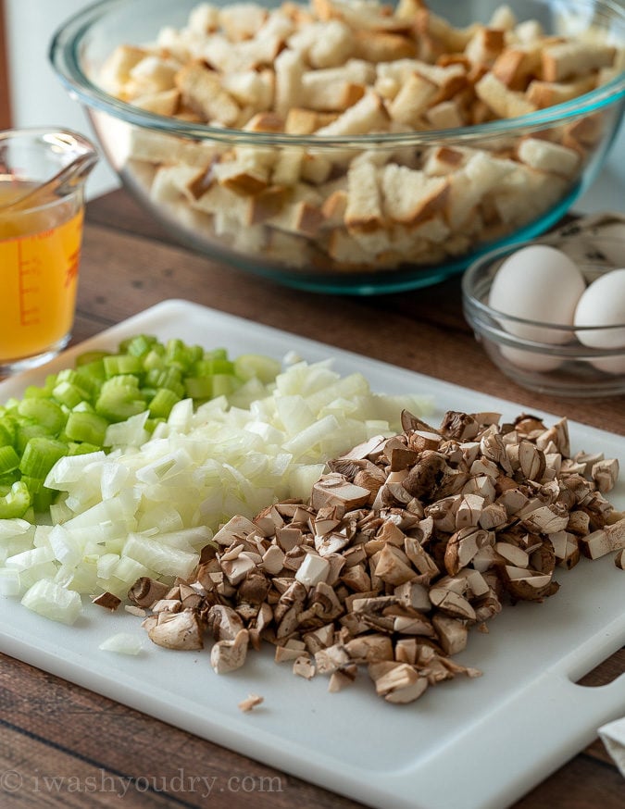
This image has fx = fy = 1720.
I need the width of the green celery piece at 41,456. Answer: 1.4 cm
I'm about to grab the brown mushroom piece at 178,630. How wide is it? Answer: 1.3 cm
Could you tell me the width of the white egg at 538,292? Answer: 4.4 cm
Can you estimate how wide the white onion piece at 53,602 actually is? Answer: 1.3 cm
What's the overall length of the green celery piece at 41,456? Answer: 2.0 cm
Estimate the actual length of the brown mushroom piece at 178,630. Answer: 2.0 cm
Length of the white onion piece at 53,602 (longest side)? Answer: 2.1 cm
